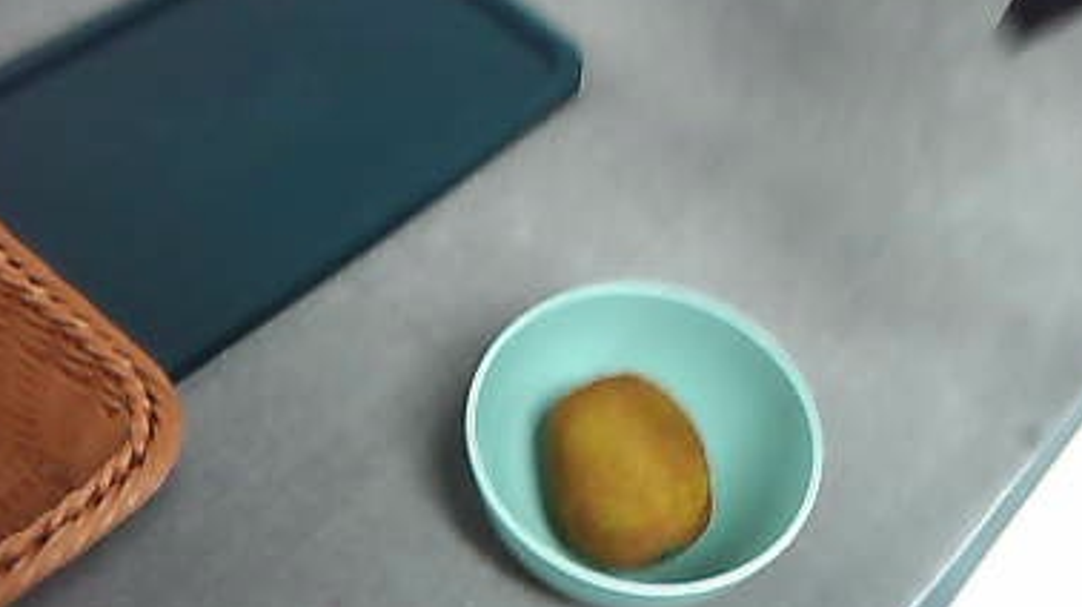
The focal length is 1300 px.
Which of the flat plate @ (244,115) and the bowl @ (765,390) is at the greater distance from the camera? the flat plate
gripper aperture needed for the golden fruit @ (625,465)? 58 millimeters
